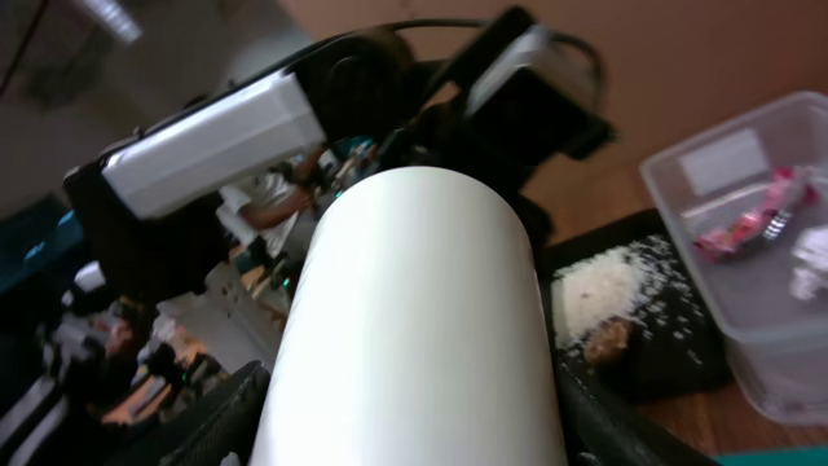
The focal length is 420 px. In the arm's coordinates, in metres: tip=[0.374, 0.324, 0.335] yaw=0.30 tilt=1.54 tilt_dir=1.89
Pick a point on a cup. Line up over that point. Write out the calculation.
Cup: pixel (421, 298)
Going straight down, the gripper lands at: (409, 385)
Offset right in the image ≈ 0.015 m
Offset up in the image ≈ -0.002 m
Image right, in the arm's axes = (cos(yaw), sin(yaw)) = (cos(0.30), sin(0.30)) = (0.955, 0.296)
Image up, in the arm's axes = (-sin(yaw), cos(yaw)) = (-0.296, 0.955)
Move = offset right × image right + offset up × image up = 0.015 × (0.955, 0.296) + (-0.002) × (-0.296, 0.955) = (0.015, 0.003) m
Goal = tip + move = (0.374, 0.324) + (0.015, 0.003) = (0.389, 0.327) m
Length of the move = √(0.015² + 0.003²) = 0.015 m
Lined up already (within 0.02 m)? 0.015 < 0.02, so yes
